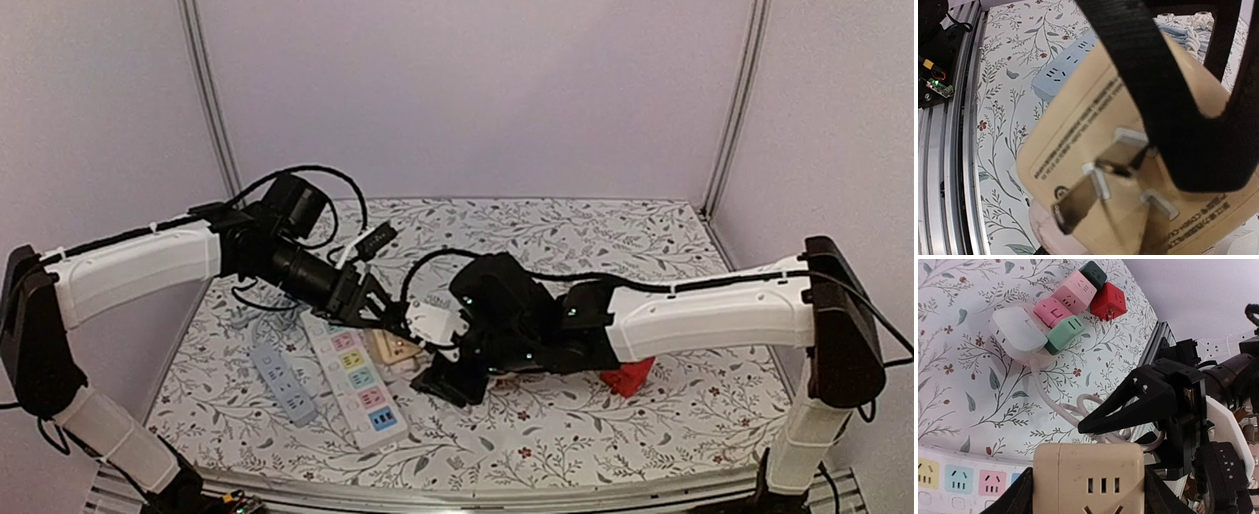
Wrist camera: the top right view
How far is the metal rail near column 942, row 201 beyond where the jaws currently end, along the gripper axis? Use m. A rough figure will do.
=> 0.09 m from the fingertips.
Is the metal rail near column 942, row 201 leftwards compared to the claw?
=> Yes.
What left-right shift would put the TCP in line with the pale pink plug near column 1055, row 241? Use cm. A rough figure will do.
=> Maybe 2 cm to the left.
